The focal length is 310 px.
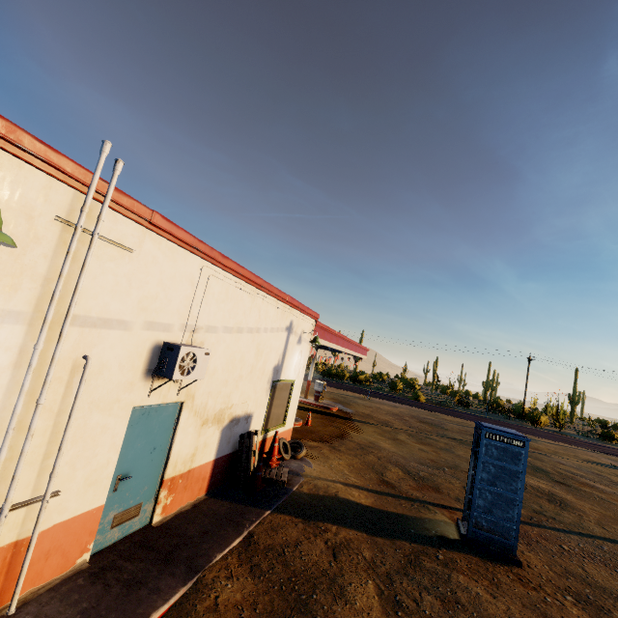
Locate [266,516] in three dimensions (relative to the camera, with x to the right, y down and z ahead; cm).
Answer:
(-92, 443, 661)

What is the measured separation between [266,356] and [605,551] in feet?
34.5

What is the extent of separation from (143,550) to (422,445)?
1488cm

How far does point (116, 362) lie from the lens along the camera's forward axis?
171 inches

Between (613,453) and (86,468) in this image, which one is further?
(613,453)

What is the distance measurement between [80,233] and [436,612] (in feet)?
24.7

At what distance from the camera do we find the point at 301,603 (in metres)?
4.54

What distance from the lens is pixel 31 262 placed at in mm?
3258

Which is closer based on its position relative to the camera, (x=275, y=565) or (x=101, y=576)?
(x=101, y=576)

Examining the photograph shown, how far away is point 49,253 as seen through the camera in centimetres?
340

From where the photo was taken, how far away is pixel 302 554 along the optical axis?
18.3 feet

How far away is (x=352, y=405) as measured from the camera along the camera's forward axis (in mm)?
24828

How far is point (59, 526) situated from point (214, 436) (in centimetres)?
309

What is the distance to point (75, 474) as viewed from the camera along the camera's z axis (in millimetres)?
4059

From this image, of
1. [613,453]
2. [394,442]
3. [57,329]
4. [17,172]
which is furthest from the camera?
[613,453]

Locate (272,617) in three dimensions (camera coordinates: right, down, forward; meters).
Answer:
(-0.50, 4.24, 4.25)

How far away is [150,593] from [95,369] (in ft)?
10.1

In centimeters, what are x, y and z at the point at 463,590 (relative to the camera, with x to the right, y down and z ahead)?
(276, 504, 554)

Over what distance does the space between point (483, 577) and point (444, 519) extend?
7.24 feet

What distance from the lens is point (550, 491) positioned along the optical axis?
12453 mm

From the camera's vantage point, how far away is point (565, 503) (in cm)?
1145

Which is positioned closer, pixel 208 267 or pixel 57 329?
pixel 57 329

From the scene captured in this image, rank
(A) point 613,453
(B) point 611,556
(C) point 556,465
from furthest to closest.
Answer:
(A) point 613,453 → (C) point 556,465 → (B) point 611,556
